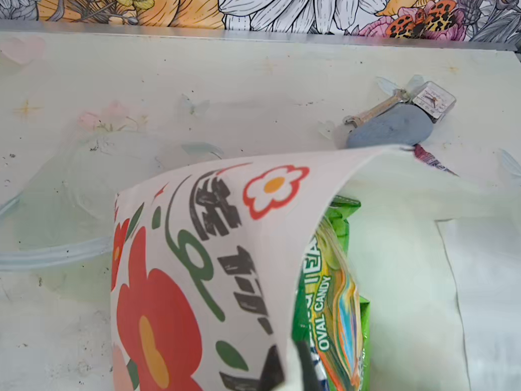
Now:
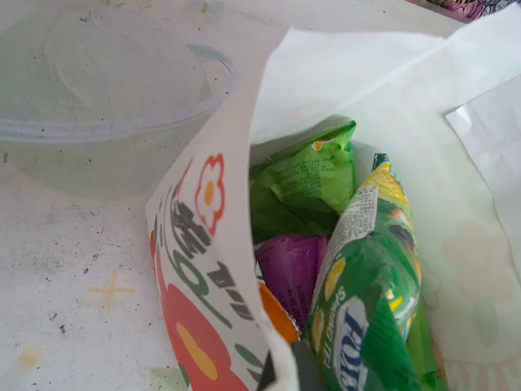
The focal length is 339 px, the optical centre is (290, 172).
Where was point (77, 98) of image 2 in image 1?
[93, 217]
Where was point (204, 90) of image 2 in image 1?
hidden
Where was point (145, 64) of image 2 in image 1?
[147, 173]
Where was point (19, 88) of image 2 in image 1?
[47, 220]
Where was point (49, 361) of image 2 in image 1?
out of view
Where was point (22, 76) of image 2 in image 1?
[49, 209]
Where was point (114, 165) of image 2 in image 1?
hidden
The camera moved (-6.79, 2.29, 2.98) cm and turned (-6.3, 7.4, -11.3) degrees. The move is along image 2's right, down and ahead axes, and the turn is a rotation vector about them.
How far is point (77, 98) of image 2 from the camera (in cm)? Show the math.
Same point in image 1: (93, 217)
Lens distortion: small
With the camera's turn undone = (93, 217) rotated by (6.3, -7.4, 11.3) degrees = (28, 135)
Disparity in x = 28 - 77 = -49 px
Pixels from centre = 28 - 290 = -262 px
Depth = (focal length * move right - pixels from centre * move ahead) / disparity = (339 * (-6.79) - (-262) * 2.98) / (-49) = (-2301.81 - (-780.76)) / (-49) = -1521.05 / (-49) = 31.0 cm
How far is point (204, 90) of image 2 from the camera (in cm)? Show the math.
Same point in image 1: hidden, so can't triangulate
Depth: about 37.4 cm
